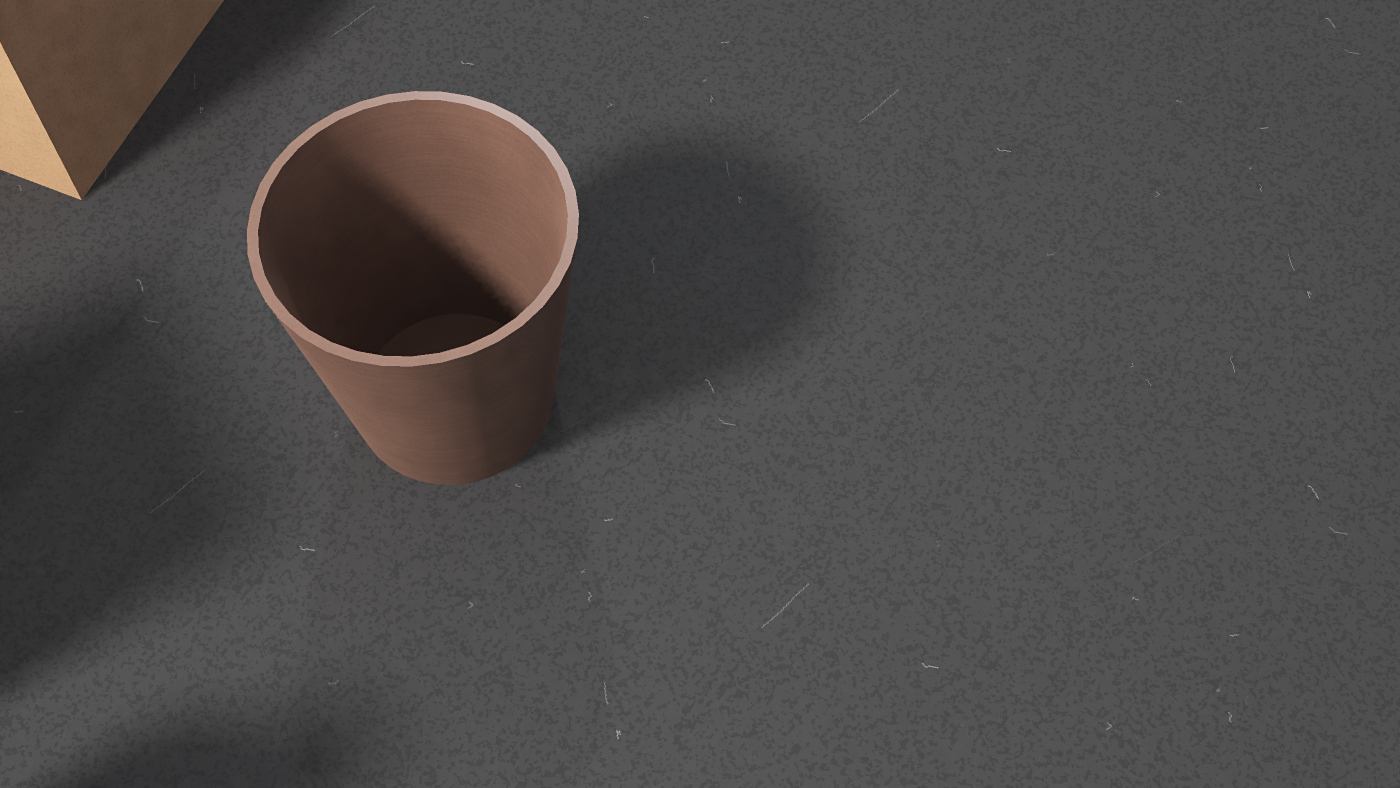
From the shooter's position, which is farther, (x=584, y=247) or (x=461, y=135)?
(x=584, y=247)

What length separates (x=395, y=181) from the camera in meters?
0.53

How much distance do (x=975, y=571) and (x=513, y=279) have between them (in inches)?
6.62

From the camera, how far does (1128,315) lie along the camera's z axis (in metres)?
0.59

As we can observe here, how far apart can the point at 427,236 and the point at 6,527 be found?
0.514 feet

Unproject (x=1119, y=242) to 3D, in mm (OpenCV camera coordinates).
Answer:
(141, -51, 601)

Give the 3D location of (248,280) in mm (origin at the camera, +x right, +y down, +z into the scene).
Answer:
(-149, -38, 592)

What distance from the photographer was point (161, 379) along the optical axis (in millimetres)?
574

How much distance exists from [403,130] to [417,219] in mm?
38

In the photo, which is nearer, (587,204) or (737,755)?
(737,755)

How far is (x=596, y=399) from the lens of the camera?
57.1cm

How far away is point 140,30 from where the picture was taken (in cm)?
60.4

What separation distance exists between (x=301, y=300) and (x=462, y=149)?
6.4 centimetres

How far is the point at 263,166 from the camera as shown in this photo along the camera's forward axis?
0.61 metres

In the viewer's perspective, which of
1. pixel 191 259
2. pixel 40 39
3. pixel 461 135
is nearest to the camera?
pixel 461 135

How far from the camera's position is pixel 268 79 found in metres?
0.63

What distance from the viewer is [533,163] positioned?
0.51 metres
